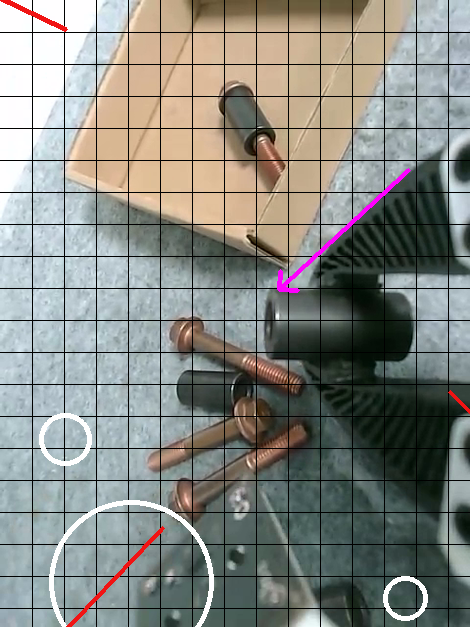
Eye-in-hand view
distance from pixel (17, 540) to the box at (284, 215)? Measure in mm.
252 millimeters

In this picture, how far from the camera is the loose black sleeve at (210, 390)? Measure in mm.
202 millimeters

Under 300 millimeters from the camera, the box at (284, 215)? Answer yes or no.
yes

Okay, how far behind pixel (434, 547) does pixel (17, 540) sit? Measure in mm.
117 millimeters

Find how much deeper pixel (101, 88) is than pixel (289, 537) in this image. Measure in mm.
82 millimeters

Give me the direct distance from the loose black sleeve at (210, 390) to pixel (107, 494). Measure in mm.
92 millimeters

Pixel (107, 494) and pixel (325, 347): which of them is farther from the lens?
pixel (107, 494)

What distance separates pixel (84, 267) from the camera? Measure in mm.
297 millimeters

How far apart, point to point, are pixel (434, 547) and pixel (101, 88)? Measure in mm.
280 millimeters

